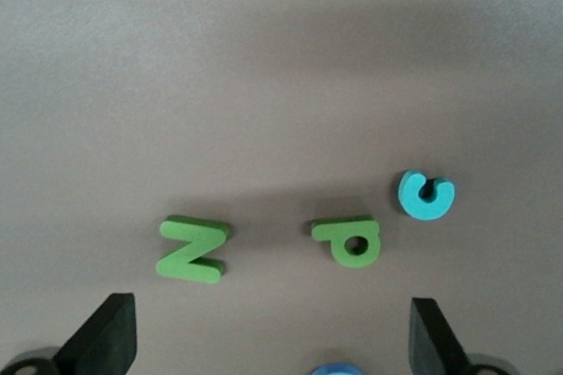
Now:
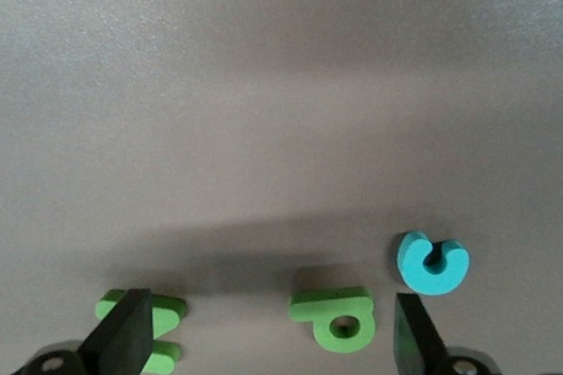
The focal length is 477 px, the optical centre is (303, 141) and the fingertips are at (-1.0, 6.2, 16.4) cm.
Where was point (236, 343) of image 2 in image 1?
[268, 260]
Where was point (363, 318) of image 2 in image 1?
[371, 238]
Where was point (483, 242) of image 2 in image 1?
[468, 179]
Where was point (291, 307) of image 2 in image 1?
[313, 229]
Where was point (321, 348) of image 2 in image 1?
[338, 263]
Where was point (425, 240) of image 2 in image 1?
[420, 175]
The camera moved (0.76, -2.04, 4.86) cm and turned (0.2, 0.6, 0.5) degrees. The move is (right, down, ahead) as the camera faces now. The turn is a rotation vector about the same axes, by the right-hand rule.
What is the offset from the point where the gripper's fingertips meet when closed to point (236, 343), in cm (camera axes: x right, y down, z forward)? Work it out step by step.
In image 1: (268, 260)
Lens distortion: small
Corrected for the turn = (268, 260) rotated by (-0.2, -0.6, -0.5) degrees = (264, 262)
Disparity in y = 262 - 343 = -81 px
Pixels from centre = 262 - 141 = 121 px
Depth = (focal length · move down - pixels from centre · move ahead) / disparity = (477 · (-2.04) - 121 · 4.86) / (-81) = (-973.08 - 588.06) / (-81) = -1561.14 / (-81) = 19.3 cm
Right of the camera = (x - centre x) · depth / focal length = (236 - 303) · 19.3 / 477 = -2.7 cm
Down from the camera = (y - centre y) · depth / focal length = (343 - 141) · 19.3 / 477 = 8.2 cm
From the fingertips = (right, down, depth) - fingertips = (-2.7, 8.2, 19.3) - (-1.0, 6.2, 16.4) = (-1.7, 2.0, 2.9) cm
If I closed now, would that point be between the fingertips? no
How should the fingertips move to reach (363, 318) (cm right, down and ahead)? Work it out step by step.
In image 1: (371, 238)
Lens distortion: small
Corrected for the turn = (371, 238) rotated by (-0.2, -0.6, -0.5) degrees = (367, 239)
Disparity in y = 239 - 318 = -79 px
Pixels from centre = 239 - 141 = 98 px
Depth = (focal length · move down - pixels from centre · move ahead) / disparity = (477 · (-2.04) - 98 · 4.86) / (-79) = (-973.08 - 476.28) / (-79) = -1449.36 / (-79) = 18.3 cm
Right of the camera = (x - centre x) · depth / focal length = (363 - 303) · 18.3 / 477 = 2.3 cm
Down from the camera = (y - centre y) · depth / focal length = (318 - 141) · 18.3 / 477 = 6.8 cm
From the fingertips = (right, down, depth) - fingertips = (2.3, 6.8, 18.3) - (-1.0, 6.2, 16.4) = (3.3, 0.6, 1.9) cm
If I closed now, would that point be between the fingertips? no
